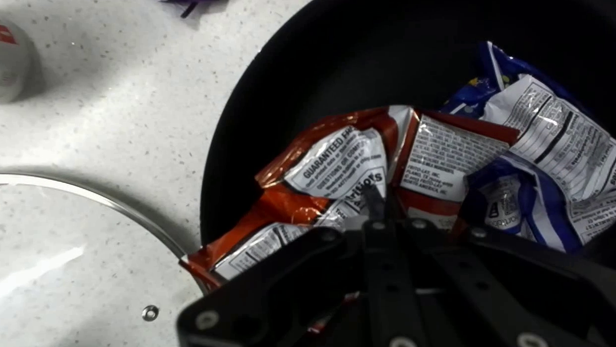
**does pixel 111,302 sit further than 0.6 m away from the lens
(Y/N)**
N

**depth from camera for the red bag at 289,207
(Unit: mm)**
171 mm

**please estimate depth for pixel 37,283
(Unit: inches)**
10 in

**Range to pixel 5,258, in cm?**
25 cm

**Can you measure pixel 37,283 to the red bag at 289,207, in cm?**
21 cm

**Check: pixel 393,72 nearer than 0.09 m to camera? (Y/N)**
N

